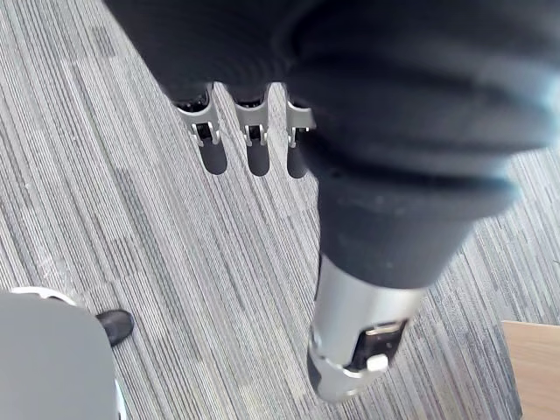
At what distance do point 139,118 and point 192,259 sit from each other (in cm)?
32.5

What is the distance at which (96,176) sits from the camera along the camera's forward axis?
0.524 m

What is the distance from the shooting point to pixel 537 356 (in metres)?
0.880

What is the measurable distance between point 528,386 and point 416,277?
130.6cm

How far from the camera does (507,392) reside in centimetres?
99.8

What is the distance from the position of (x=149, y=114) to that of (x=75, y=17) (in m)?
0.243

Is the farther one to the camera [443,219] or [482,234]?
[482,234]

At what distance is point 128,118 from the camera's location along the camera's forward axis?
56.6 cm

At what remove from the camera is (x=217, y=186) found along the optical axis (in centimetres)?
62.7

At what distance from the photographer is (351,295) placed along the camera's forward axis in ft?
0.225

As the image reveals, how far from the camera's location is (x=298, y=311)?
672 mm

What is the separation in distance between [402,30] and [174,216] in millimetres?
593

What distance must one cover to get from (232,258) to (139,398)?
308 mm

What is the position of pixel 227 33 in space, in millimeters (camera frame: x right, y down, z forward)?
(-12, -35, 51)

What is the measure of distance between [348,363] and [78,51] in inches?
29.65

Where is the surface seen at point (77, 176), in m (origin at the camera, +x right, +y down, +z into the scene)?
(-0.403, -0.079, 0.511)

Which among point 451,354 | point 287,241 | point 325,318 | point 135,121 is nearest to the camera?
point 325,318

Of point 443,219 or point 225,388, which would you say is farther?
point 225,388

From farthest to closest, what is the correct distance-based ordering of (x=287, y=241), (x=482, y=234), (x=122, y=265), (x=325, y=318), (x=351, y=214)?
(x=482, y=234)
(x=287, y=241)
(x=122, y=265)
(x=325, y=318)
(x=351, y=214)

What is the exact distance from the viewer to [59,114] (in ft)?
1.685

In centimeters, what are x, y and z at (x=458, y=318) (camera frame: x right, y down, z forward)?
(62.5, 36.7, 97.4)

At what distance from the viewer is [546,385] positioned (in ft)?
2.835
